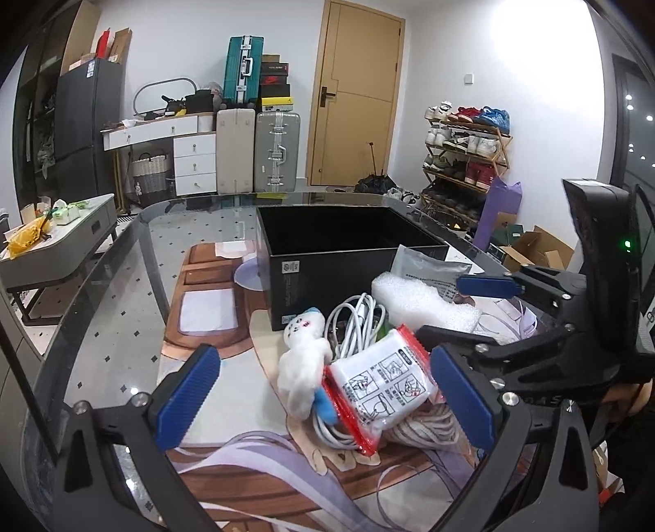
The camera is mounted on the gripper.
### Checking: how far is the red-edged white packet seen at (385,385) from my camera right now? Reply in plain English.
In this image, the depth of the red-edged white packet seen at (385,385) is roughly 12.8 cm.

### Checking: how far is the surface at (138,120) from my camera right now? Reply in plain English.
In this image, the depth of the surface at (138,120) is roughly 126.8 cm.

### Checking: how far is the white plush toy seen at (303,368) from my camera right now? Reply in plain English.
In this image, the depth of the white plush toy seen at (303,368) is roughly 13.6 cm.

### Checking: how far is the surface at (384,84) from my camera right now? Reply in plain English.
In this image, the depth of the surface at (384,84) is roughly 210.1 cm.

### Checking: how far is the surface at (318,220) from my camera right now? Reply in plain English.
In this image, the depth of the surface at (318,220) is roughly 30.3 cm.

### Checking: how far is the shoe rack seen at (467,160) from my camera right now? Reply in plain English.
In this image, the depth of the shoe rack seen at (467,160) is roughly 148.4 cm.

